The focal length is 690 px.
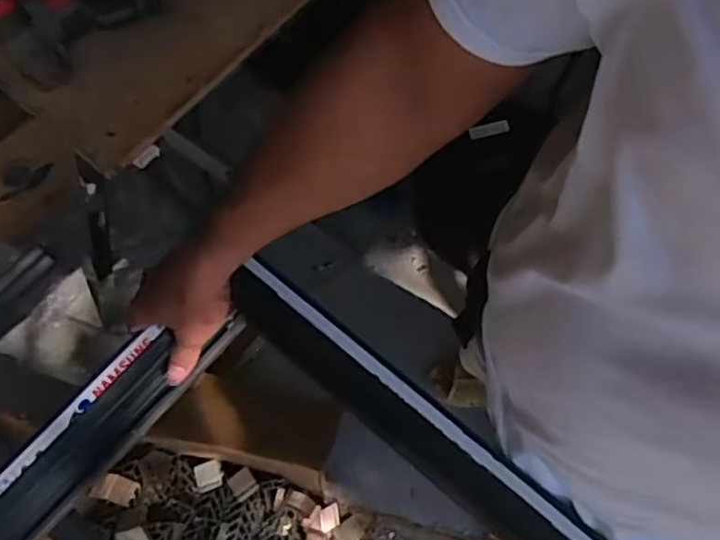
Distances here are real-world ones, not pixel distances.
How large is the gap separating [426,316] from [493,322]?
37.72 inches

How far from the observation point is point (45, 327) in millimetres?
1425

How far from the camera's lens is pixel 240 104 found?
4.335 feet

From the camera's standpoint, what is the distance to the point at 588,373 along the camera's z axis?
32.6 cm

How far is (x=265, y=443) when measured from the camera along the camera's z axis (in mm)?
1111

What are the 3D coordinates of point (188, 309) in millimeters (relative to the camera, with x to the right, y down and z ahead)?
(-135, 32, 564)

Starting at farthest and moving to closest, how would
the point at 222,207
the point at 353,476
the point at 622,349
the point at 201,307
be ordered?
the point at 353,476 > the point at 201,307 > the point at 222,207 > the point at 622,349

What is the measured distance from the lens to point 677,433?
0.28 metres

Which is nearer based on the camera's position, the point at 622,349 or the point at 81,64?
the point at 622,349

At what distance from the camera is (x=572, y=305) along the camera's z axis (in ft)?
1.06

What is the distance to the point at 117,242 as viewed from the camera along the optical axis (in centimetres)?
137.3

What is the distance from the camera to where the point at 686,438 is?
0.28 metres

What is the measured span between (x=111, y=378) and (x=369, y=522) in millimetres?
796

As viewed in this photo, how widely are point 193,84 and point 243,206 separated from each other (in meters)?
0.38

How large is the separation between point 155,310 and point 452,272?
91.6 centimetres

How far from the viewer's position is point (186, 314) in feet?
1.86

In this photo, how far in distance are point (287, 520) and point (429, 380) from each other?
35.2 cm

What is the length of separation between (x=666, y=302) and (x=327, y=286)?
3.672 ft

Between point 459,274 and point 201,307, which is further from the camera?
point 459,274

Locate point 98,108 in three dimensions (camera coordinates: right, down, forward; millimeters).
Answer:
(-285, -175, 795)

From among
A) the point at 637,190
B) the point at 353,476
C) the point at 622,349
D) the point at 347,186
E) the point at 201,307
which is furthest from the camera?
the point at 353,476

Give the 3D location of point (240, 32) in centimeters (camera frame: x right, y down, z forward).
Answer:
(-14.0, -28.0, 85.3)

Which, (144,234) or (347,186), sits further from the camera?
(144,234)
